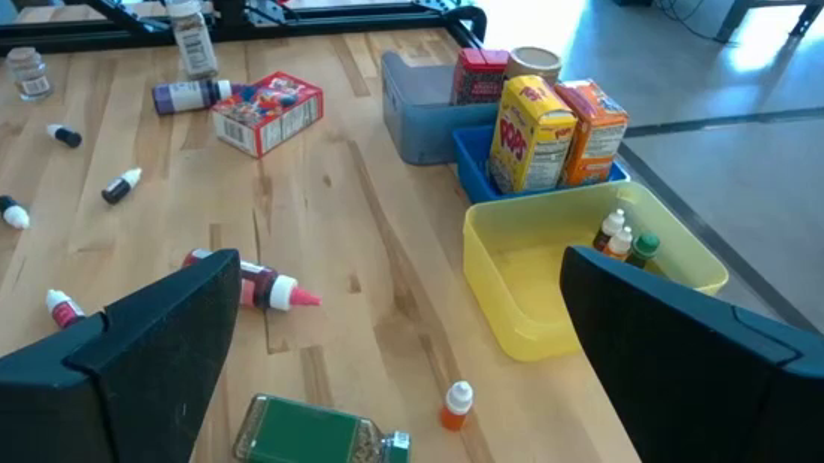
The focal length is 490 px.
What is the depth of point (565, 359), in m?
0.387
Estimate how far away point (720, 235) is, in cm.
168.0
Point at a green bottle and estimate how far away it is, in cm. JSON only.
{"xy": [291, 432], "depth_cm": 29.6}
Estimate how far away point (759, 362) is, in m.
0.060
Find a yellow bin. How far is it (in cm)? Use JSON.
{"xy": [521, 230], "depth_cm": 45.4}
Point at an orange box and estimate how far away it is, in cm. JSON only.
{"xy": [600, 114], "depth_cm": 43.1}
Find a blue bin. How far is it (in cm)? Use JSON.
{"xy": [475, 136], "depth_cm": 52.5}
